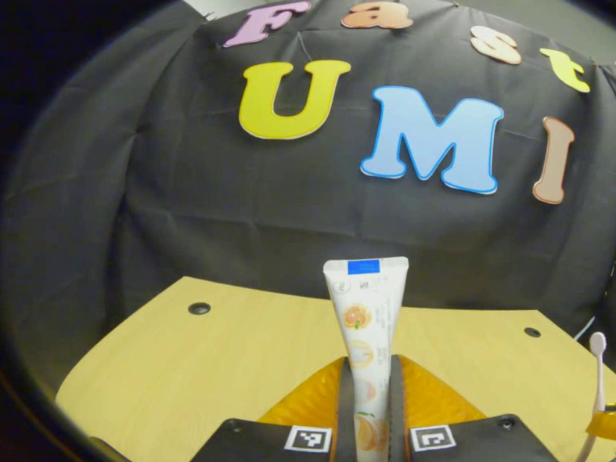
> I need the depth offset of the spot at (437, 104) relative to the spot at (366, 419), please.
0.430 meters.
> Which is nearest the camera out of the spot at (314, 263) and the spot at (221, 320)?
The spot at (221, 320).
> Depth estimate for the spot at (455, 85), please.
0.487 meters.
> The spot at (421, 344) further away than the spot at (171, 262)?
No.
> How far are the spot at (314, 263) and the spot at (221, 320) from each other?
0.320 meters.
